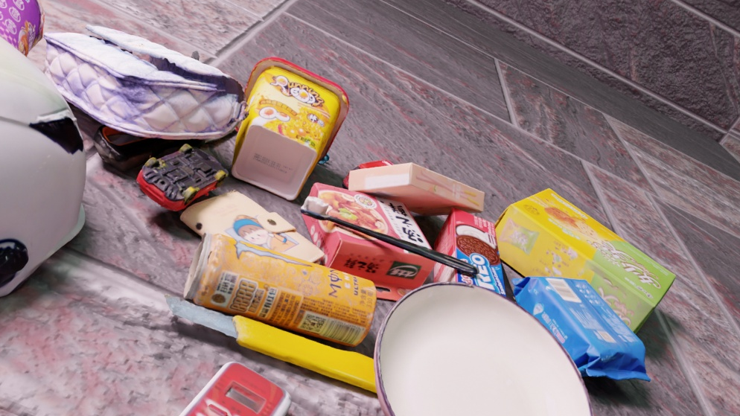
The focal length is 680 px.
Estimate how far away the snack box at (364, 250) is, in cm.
69.4
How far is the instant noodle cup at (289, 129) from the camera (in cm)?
75.3
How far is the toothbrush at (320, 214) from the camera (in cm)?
64.6
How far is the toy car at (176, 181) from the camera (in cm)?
62.1
